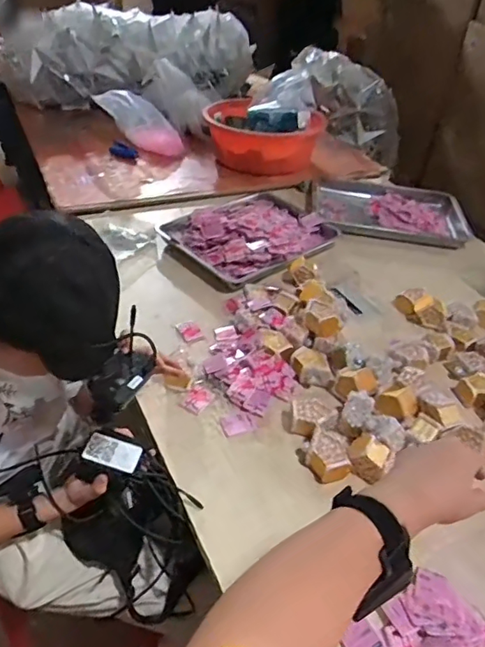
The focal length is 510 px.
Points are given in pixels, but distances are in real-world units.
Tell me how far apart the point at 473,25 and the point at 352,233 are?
54.26 inches

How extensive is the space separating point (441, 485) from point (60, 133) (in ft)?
7.316

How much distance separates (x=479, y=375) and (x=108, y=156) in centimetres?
142.2

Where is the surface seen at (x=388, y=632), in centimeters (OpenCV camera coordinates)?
(19.3, 40.8, 66.7)

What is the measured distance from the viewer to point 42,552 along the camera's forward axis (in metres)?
0.848

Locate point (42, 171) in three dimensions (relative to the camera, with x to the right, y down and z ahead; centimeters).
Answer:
(-63.5, -48.1, 160.3)

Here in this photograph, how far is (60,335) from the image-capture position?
0.633 meters

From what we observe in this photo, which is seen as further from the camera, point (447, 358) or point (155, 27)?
point (155, 27)

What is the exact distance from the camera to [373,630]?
2.194 feet

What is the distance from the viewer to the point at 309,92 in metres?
1.799

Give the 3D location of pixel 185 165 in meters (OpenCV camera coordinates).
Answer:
(-0.197, -0.546, 1.746)

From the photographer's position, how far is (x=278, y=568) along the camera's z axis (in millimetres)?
381

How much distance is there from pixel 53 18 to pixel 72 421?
5.730 ft

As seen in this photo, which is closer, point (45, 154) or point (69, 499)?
point (69, 499)

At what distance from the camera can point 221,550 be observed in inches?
29.43

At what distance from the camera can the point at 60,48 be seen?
1.986 metres

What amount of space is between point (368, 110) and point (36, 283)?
201.8 centimetres

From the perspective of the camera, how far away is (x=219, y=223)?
140.8 cm

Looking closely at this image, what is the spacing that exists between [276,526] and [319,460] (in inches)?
5.08

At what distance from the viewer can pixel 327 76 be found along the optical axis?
2.215 meters

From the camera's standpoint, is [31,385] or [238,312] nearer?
[31,385]

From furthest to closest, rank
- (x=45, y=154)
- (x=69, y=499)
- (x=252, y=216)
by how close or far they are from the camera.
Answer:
(x=45, y=154), (x=252, y=216), (x=69, y=499)

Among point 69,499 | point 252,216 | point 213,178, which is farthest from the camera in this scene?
point 213,178
